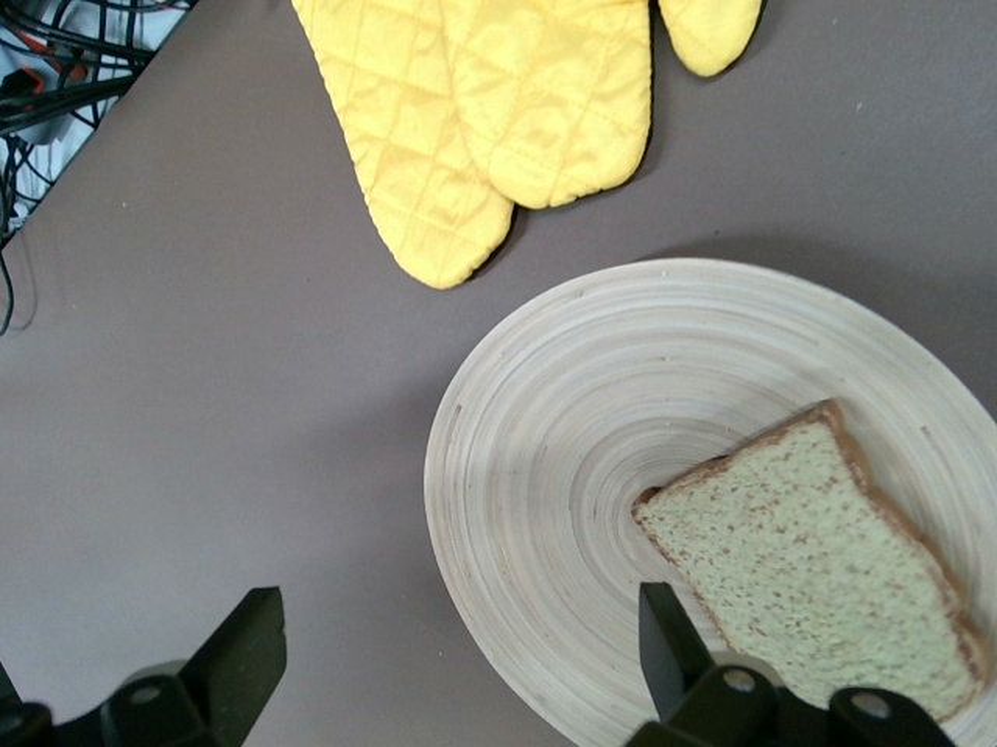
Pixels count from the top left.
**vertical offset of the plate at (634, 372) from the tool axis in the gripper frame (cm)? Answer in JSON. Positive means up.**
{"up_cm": 4.3}

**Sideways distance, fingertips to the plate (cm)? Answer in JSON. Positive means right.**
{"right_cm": 8.2}

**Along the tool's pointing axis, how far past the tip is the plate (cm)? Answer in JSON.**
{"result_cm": 15.8}

